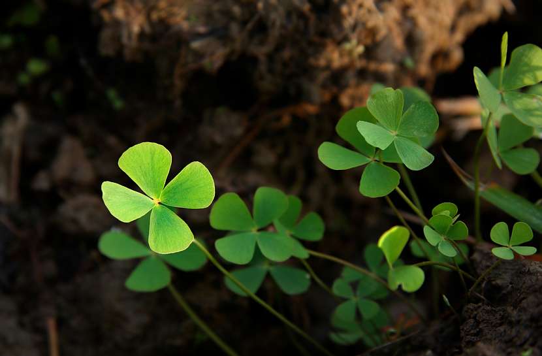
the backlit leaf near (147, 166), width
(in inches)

0.5 inches

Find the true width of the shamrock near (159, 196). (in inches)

1.1 inches

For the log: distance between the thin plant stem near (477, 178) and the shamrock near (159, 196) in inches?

3.7 inches

